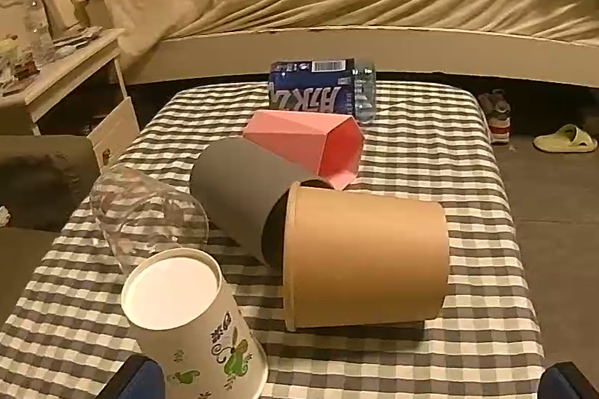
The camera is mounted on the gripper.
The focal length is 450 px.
Image-space vertical direction needed to move the nightstand seen at 84,96 onto the brown paper cup seen at 363,257: up or down?
Answer:
down
Going by the photo, to move the nightstand seen at 84,96 to where the brown paper cup seen at 363,257 is, would you go right or left?
Answer:
right
Is the brown paper cup seen at 363,257 slimmer than 2 in? (yes/no)
Answer:
no
Relative to where the brown paper cup seen at 363,257 is, is the nightstand seen at 84,96 closer to the lens or farther from it?
Answer:
farther
